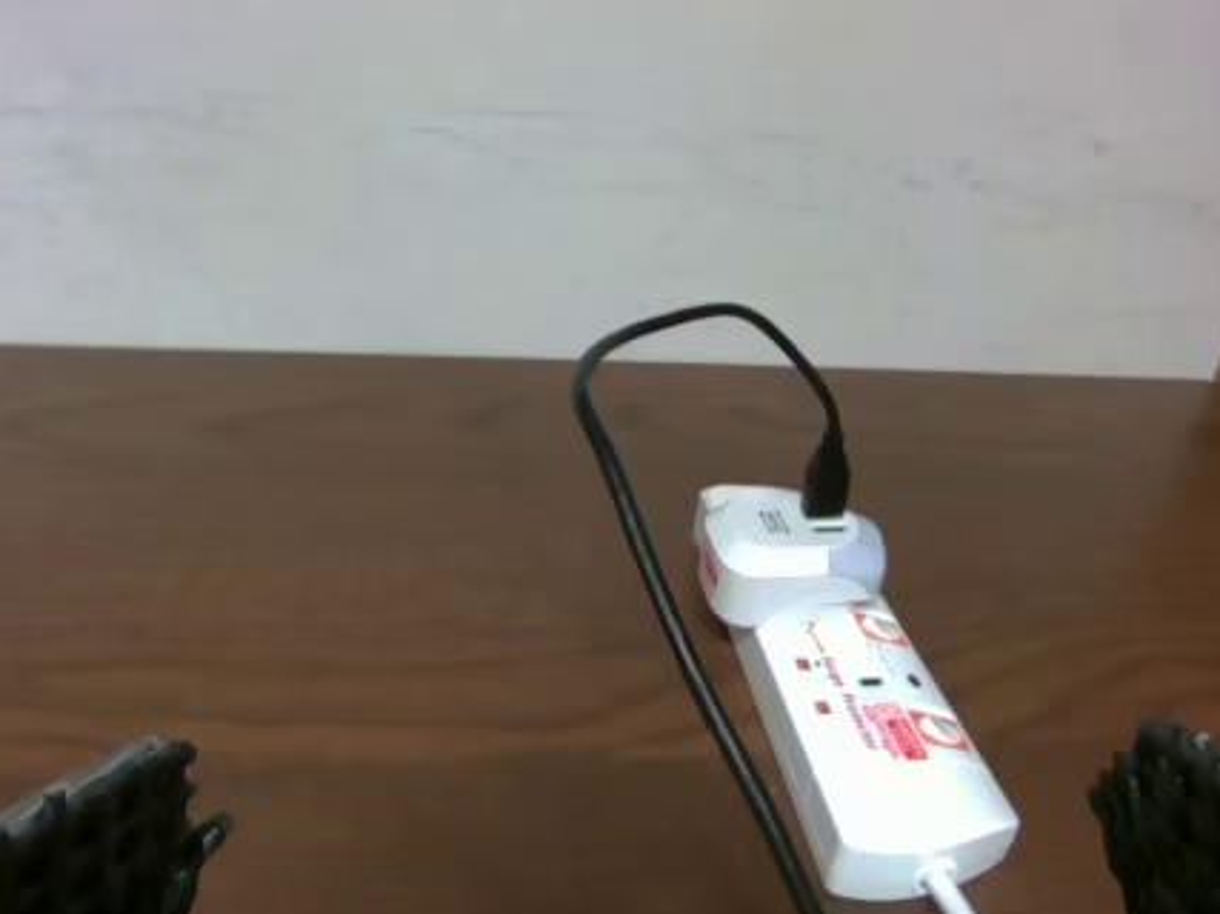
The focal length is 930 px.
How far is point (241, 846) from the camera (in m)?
0.28
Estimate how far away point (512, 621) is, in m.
0.38
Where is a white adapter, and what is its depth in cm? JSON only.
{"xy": [907, 815], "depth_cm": 28.0}
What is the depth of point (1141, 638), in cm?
41.1
